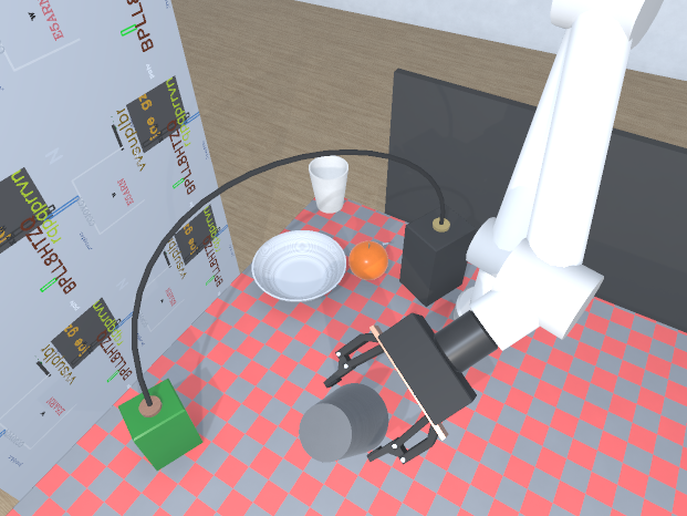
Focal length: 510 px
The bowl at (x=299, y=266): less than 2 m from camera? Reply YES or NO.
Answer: YES.
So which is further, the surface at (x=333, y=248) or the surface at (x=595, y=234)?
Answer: The surface at (x=595, y=234).
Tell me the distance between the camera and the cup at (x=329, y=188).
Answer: Roughly 0.914 m.
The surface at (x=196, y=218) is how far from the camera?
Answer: Roughly 1.219 m.
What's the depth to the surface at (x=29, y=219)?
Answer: Roughly 0.846 m.
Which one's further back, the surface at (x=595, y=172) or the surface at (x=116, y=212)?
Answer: The surface at (x=116, y=212).
